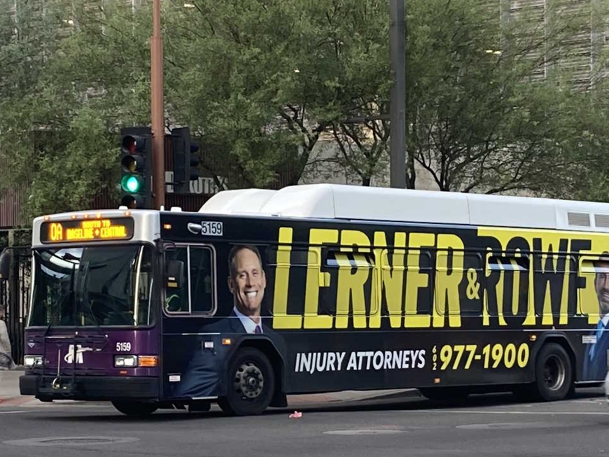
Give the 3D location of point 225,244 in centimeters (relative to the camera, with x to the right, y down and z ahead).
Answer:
(-112, 22, 2326)

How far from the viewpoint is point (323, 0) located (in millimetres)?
31397

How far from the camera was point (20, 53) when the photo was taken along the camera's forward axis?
3415 cm

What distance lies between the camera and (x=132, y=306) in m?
22.7

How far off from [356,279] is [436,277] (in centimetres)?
168

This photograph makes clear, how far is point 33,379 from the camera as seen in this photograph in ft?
77.7

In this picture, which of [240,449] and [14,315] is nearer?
[240,449]

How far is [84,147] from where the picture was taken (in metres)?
32.0

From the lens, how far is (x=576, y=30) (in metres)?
35.9

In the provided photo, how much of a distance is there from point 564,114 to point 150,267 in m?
14.7

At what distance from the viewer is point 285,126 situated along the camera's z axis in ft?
109

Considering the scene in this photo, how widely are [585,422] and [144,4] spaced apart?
657 inches

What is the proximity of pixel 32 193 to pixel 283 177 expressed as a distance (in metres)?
5.07

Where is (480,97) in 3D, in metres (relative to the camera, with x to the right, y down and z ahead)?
(3.59, -2.67, 33.40)

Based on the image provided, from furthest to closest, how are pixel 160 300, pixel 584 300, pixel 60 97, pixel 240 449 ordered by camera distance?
pixel 60 97
pixel 584 300
pixel 160 300
pixel 240 449

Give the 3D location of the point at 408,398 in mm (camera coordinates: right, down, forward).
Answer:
(1880, 3075, 29494)

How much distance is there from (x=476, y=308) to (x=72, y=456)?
10449 mm

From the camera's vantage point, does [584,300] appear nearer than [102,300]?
No

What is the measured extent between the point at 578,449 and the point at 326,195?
8.32 m

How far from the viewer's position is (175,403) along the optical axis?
927 inches

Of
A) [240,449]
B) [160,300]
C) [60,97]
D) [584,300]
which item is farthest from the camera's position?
[60,97]

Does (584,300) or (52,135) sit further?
(52,135)

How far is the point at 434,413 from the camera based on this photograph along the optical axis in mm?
24155
